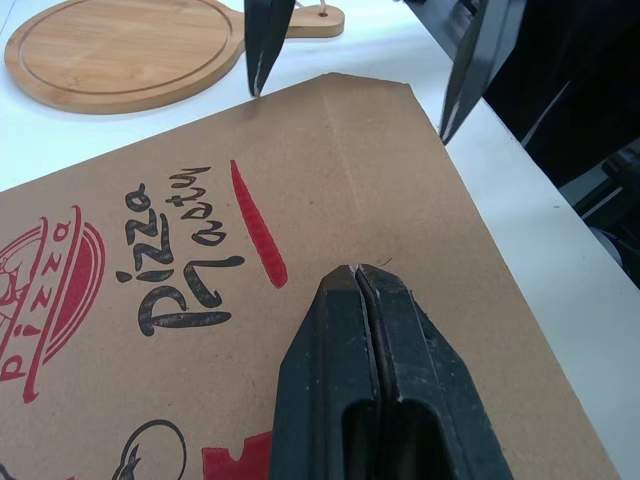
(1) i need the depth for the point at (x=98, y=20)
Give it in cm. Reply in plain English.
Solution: From the lens, the point at (x=98, y=20) is about 36.9 centimetres away.
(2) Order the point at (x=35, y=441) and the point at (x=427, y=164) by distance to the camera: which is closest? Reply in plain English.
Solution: Of the point at (x=35, y=441) and the point at (x=427, y=164), the lower depth value goes to the point at (x=35, y=441).
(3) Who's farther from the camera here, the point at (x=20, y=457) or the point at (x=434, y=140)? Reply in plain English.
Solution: Looking at the point at (x=20, y=457) and the point at (x=434, y=140), the one further back is the point at (x=434, y=140).
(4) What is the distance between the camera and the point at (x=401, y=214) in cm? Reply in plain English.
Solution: In camera coordinates, the point at (x=401, y=214) has a depth of 11.7 centimetres.
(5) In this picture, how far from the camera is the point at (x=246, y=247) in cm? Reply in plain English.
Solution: The scene depth at the point at (x=246, y=247) is 12.1 centimetres.
